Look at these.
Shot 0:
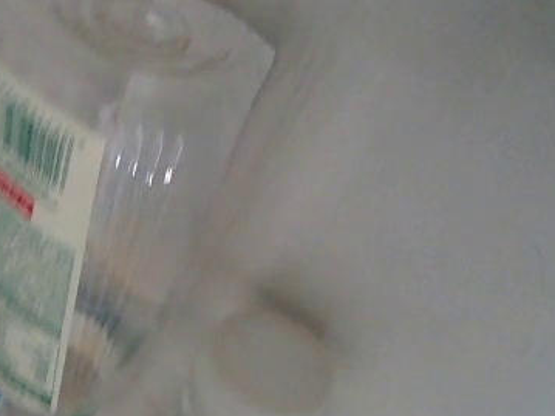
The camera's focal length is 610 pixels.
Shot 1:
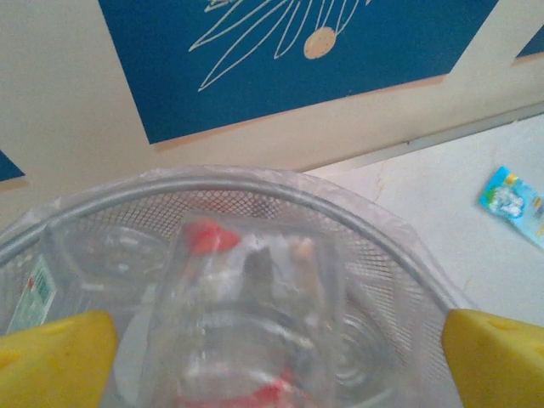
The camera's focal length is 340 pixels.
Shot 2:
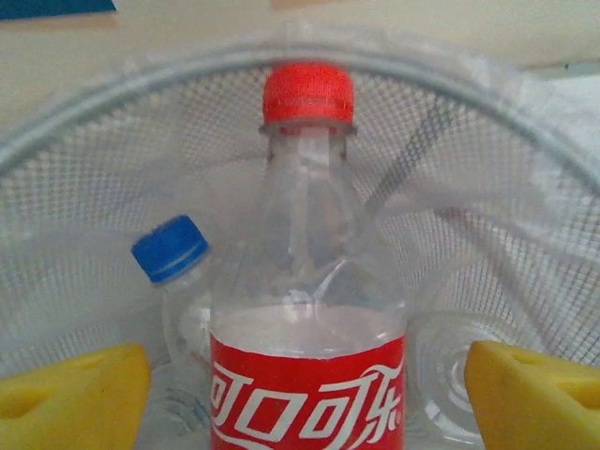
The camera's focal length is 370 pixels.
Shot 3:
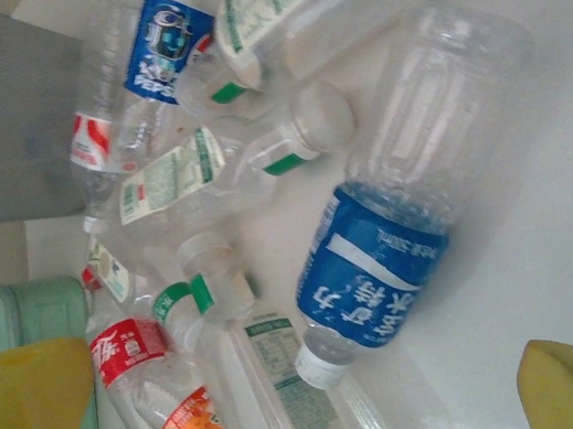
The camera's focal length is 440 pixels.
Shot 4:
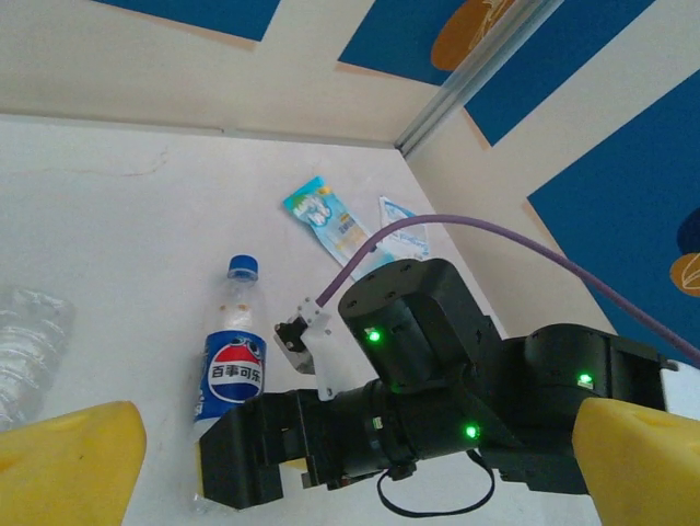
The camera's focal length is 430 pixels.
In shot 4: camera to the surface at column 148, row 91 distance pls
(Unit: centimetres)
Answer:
50.5
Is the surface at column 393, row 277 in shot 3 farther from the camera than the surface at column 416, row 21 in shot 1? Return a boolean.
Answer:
false
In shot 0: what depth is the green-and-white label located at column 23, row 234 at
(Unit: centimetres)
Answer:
12.8
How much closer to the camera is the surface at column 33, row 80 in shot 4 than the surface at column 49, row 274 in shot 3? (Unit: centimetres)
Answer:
21.5
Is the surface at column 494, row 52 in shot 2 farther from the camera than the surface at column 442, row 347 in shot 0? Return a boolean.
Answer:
true
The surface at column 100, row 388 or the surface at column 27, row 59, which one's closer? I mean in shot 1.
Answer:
surface at column 100, row 388
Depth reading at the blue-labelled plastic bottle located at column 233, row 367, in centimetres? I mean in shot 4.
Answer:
36.3
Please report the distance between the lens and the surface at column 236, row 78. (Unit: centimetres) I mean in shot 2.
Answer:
12.8
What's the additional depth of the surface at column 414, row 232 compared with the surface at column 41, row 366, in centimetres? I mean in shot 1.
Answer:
41.6
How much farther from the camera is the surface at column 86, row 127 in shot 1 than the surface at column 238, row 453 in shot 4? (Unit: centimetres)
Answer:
4.6
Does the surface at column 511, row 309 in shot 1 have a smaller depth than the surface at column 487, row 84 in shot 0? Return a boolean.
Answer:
false
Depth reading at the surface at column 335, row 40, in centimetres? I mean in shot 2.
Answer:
12.5
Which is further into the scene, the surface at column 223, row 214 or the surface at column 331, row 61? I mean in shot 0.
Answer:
surface at column 223, row 214
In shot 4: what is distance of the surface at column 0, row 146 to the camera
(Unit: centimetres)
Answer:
40.9
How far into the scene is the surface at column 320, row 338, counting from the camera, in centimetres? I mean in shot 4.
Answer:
32.8
